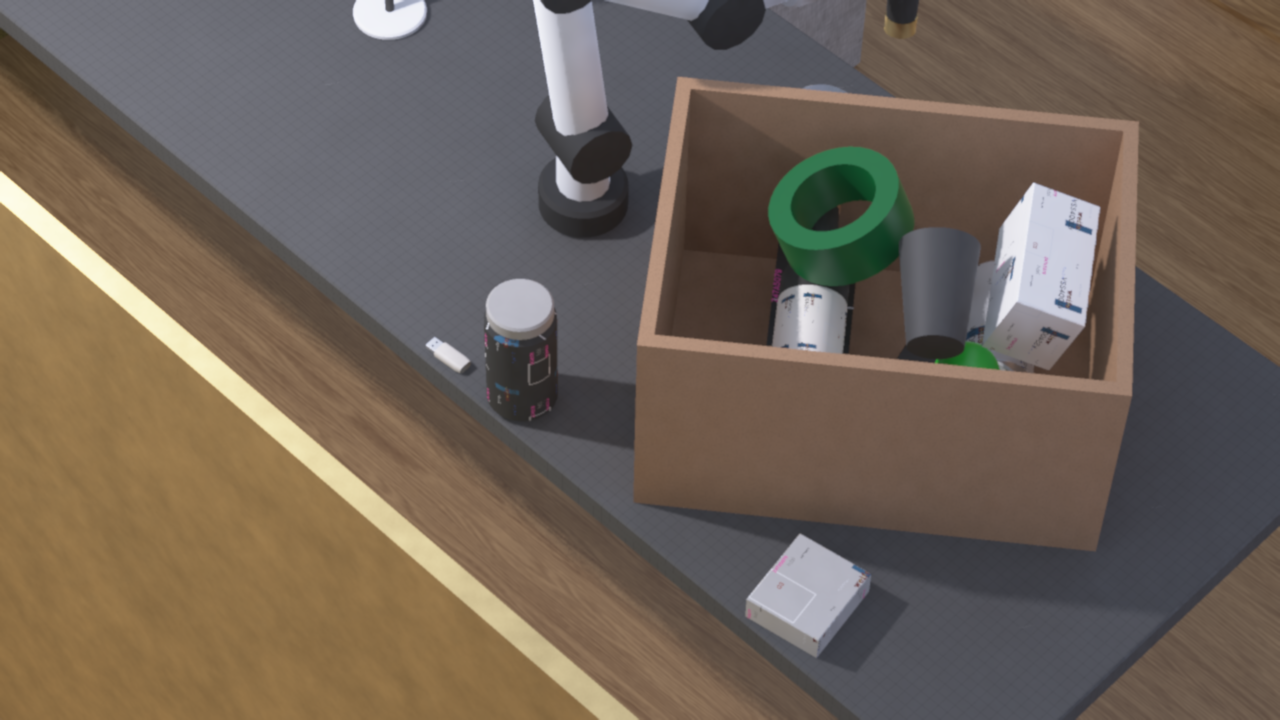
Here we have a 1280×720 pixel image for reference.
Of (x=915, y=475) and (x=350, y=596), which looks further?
(x=915, y=475)

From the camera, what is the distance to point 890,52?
413.9 cm

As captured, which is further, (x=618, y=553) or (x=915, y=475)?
(x=618, y=553)

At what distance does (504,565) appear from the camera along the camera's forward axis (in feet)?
11.868

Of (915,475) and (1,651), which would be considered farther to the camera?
(1,651)

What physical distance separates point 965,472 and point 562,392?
0.384 meters

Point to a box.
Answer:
(808, 595)

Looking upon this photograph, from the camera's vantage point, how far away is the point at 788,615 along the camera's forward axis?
8.411 ft

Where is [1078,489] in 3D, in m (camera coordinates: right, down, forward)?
(0.367, 0.108, 2.575)

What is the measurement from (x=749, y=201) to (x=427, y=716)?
597 mm

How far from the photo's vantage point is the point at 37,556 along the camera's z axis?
3.000m

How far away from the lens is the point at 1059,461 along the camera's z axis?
2548 mm

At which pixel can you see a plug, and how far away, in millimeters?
[449, 355], 2750 millimeters

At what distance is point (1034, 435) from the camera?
2.524 metres

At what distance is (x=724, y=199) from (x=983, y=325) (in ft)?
0.861

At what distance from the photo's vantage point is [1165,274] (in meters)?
3.907

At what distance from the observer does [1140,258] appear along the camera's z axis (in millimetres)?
3923

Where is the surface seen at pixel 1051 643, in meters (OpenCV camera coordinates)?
(0.346, 0.238, 2.584)

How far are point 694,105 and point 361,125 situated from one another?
39.9 centimetres
